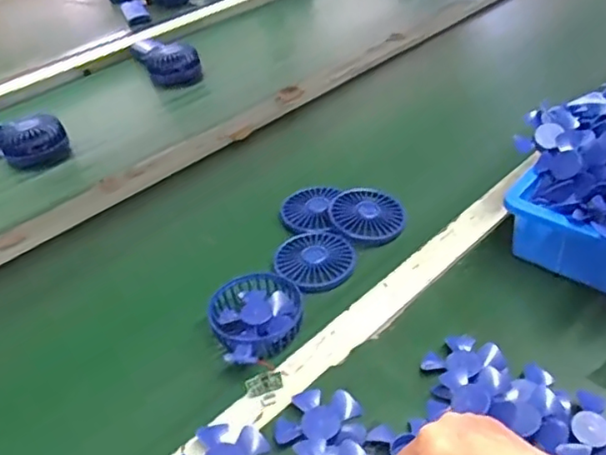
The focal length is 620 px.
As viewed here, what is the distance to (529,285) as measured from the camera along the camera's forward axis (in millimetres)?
612

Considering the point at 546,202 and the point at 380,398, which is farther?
the point at 546,202

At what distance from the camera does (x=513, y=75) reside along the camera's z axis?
78.19 inches

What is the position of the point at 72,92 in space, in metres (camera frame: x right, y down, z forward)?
(-0.393, -0.230, 1.104)

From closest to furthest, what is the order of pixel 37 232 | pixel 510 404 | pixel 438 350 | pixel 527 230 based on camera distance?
pixel 510 404 < pixel 438 350 < pixel 527 230 < pixel 37 232

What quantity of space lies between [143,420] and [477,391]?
1.063ft

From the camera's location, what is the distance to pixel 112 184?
2.616ft

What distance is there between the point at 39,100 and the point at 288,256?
645 mm

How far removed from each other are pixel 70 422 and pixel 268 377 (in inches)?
8.07

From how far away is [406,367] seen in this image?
21.70 inches

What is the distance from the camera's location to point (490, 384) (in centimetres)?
49.8

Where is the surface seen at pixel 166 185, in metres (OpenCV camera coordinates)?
(-0.188, -0.057, 0.875)

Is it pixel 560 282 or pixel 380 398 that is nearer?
pixel 380 398

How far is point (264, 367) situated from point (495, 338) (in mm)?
217

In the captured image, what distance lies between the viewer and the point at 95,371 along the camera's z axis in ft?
2.05

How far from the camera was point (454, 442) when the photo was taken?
0.35 metres

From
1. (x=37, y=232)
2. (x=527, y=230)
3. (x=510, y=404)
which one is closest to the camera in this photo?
(x=510, y=404)

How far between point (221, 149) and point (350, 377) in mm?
470

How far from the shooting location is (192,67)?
3.393ft

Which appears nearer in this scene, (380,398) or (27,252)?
(380,398)

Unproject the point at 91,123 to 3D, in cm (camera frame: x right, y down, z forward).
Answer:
(-36.9, -18.0, 112.3)

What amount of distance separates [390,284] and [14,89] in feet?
2.55

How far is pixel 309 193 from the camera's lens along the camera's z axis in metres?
0.74
